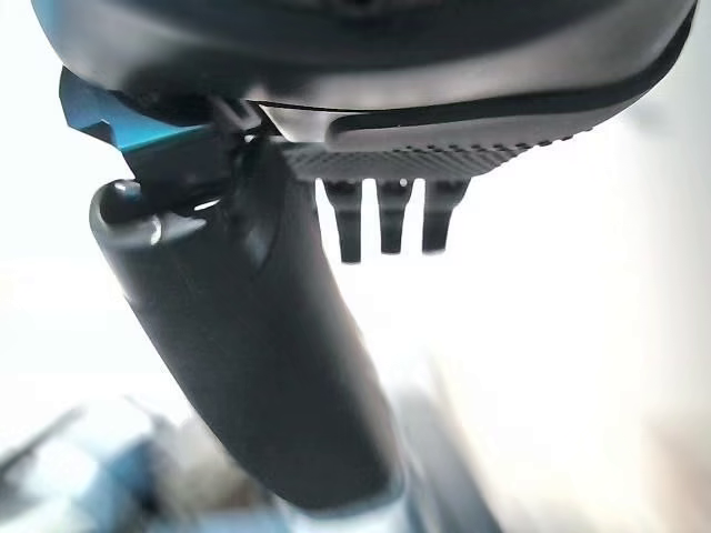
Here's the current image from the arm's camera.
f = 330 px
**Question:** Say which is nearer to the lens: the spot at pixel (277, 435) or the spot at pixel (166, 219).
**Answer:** I'd say the spot at pixel (166, 219).

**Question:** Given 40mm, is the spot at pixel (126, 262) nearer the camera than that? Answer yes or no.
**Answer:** no

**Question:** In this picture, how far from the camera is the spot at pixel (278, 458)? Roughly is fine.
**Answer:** About 109mm from the camera.

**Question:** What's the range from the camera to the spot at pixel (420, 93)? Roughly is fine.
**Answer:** Around 62mm.

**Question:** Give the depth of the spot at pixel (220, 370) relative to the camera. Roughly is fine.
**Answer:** That's 87mm.

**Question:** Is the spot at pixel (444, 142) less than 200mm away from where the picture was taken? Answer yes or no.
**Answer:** yes

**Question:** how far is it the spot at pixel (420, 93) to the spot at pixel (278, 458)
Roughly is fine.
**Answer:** They're about 110mm apart.

